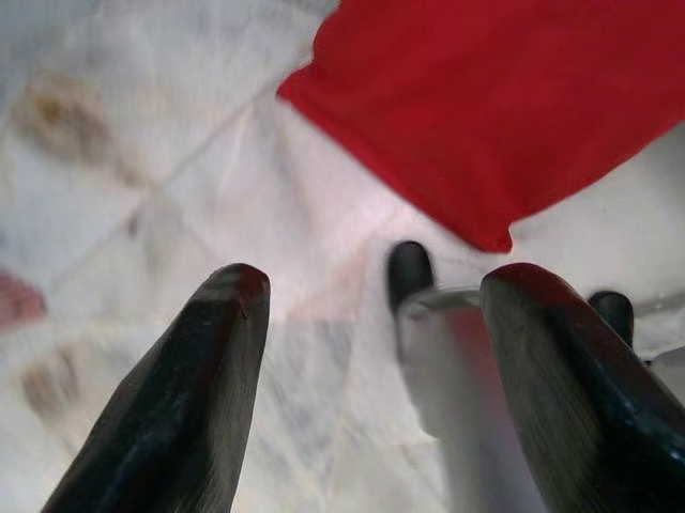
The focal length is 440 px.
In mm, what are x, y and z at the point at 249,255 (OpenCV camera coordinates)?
(-141, -5, 636)

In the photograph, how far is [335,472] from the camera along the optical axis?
25.04 inches

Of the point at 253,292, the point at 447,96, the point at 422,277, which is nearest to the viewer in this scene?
the point at 253,292

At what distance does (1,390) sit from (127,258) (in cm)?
29.0

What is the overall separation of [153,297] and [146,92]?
305 mm

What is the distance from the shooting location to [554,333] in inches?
2.74

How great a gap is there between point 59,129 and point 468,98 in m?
0.601

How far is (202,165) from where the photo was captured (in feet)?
2.087

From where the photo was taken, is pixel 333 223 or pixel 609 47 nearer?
pixel 609 47

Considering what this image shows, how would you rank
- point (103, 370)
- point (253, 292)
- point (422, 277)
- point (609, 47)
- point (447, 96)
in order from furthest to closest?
1. point (103, 370)
2. point (422, 277)
3. point (447, 96)
4. point (609, 47)
5. point (253, 292)

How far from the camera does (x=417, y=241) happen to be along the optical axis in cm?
62.0

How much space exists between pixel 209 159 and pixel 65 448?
0.499 metres

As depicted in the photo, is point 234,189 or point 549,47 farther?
point 234,189

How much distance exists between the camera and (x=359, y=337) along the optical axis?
628 mm

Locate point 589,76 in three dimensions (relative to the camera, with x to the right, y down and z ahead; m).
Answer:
(0.177, -0.134, 0.312)

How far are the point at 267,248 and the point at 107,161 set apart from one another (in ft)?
0.903

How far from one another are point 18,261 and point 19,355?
14.6 centimetres

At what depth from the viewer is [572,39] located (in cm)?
30.0

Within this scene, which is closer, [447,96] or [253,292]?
[253,292]

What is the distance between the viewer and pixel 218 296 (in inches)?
3.04

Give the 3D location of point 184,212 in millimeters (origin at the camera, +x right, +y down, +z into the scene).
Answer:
(-239, -70, 642)

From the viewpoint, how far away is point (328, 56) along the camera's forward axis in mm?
484

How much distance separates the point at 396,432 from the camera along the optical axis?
62.8 centimetres
